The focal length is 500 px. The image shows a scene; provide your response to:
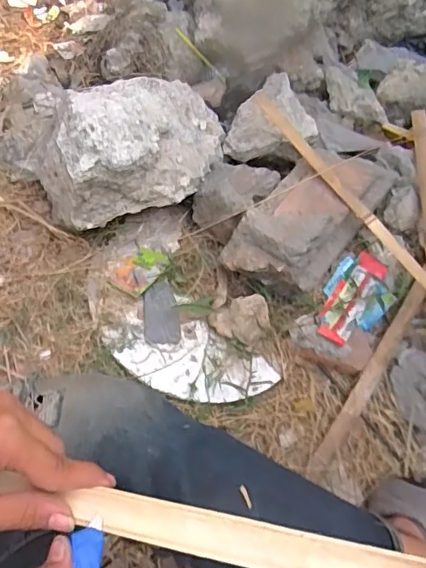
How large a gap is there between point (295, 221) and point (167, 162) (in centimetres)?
23.3

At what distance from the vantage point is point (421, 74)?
1.133 m

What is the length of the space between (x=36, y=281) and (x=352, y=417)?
0.541 metres

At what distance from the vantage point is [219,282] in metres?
0.896

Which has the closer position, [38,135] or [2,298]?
[2,298]

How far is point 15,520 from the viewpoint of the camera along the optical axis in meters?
0.330

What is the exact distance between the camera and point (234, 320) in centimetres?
86.4

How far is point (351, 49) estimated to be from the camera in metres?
1.273

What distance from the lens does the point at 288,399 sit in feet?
2.767

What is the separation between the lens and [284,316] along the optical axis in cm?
86.7

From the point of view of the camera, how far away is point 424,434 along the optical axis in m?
0.860

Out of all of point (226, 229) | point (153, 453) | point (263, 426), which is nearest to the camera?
point (153, 453)

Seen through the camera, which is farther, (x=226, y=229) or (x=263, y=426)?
(x=226, y=229)

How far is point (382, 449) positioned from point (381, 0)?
1044 millimetres

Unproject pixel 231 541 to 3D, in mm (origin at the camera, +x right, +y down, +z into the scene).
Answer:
(7, 157, 351)

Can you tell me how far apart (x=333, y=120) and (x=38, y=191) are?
0.650m

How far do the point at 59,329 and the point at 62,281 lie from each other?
0.081 m

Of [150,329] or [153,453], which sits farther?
[150,329]

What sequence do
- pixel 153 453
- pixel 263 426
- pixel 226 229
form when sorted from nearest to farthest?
pixel 153 453 → pixel 263 426 → pixel 226 229

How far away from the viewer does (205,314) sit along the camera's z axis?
881 millimetres

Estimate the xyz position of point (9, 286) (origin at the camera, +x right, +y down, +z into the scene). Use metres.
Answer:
(-0.354, 0.005, 0.836)

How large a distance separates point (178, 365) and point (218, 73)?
0.651 m

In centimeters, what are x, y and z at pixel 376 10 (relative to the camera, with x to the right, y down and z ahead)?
(41.2, -69.8, 126.6)
